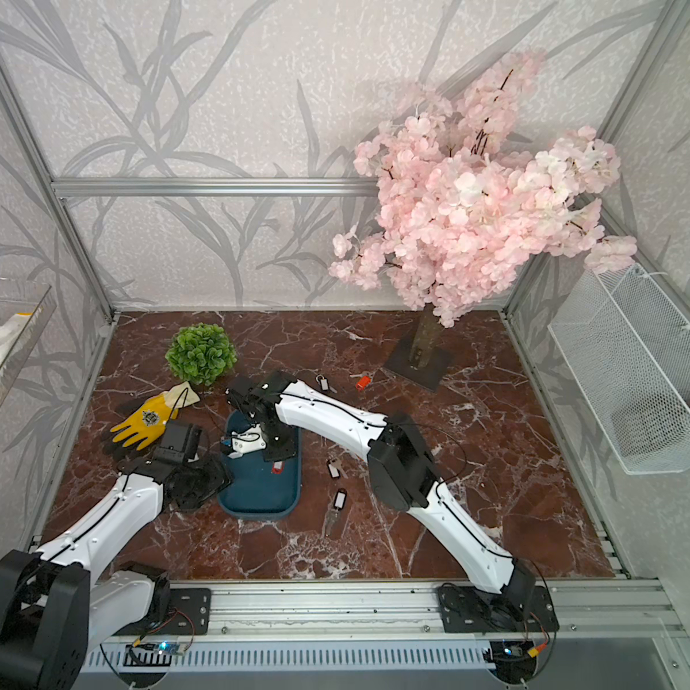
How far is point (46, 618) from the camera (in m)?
0.405
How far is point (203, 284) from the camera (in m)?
1.209
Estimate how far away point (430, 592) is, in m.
0.788
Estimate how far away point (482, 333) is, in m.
1.181
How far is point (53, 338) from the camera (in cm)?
101.1
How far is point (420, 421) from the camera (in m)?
1.001
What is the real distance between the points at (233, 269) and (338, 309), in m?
0.329
